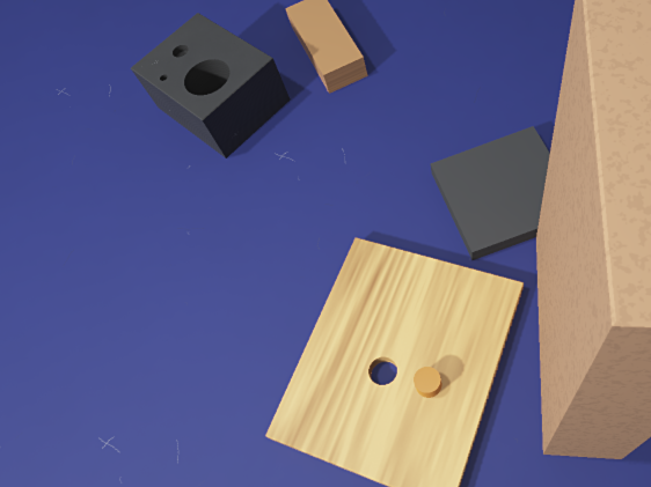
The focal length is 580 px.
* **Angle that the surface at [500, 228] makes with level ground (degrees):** 0
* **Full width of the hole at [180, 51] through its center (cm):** 1
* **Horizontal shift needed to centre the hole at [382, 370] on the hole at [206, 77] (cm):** 22
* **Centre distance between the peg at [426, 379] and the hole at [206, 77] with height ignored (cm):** 24
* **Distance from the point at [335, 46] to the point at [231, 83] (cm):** 8
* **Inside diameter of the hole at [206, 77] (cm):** 3
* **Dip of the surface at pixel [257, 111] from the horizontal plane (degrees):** 90
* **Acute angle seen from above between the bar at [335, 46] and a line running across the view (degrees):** 68
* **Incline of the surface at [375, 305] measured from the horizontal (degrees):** 0
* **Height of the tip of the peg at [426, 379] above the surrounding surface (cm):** 1
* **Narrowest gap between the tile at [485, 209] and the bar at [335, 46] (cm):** 10
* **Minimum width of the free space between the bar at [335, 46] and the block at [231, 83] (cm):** 3
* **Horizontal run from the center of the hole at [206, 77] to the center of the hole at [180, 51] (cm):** 4
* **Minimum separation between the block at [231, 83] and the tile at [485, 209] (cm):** 12
